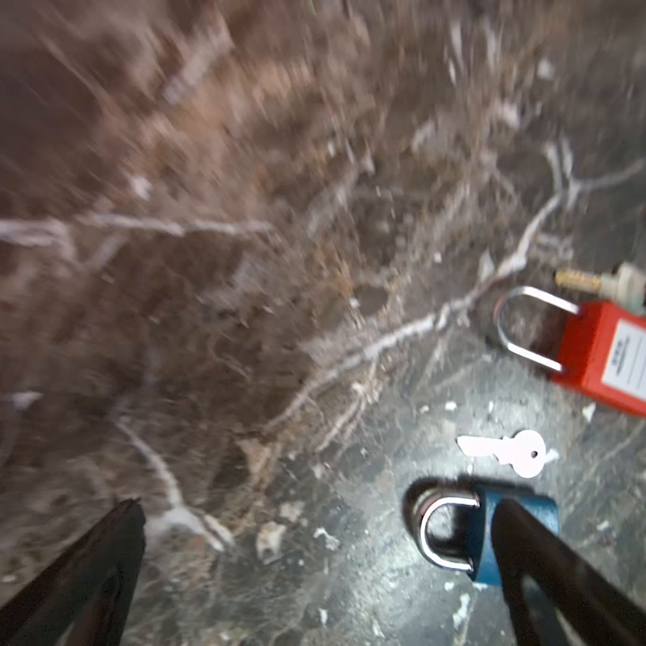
(1) Tap the blue padlock at (477,559) on its side nearest the red padlock at (624,357). Does it scoot left or right as the camera sees it?
Solution: left
(2) If a sheet were pulled sideways across the picture so it covered the blue padlock at (477,559) before the red padlock at (624,357), which side would it come from, left or right?
Solution: left
(3) A graduated filter darkens the photo progressively toward its top edge. Which of the red padlock at (624,357) or the blue padlock at (477,559) gets darkened more?
Solution: the red padlock
(4) If the key at (520,451) were shoved to the left across the picture, would it head toward the middle or the edge?
Solution: the middle
(5) Which way does the key at (520,451) travel if it's shoved inward, toward the photo's middle, left or right?
Solution: left
(6) Sweeping upward from the bottom border of the picture, would the blue padlock at (477,559) be reached before the key at (520,451)?
Solution: yes
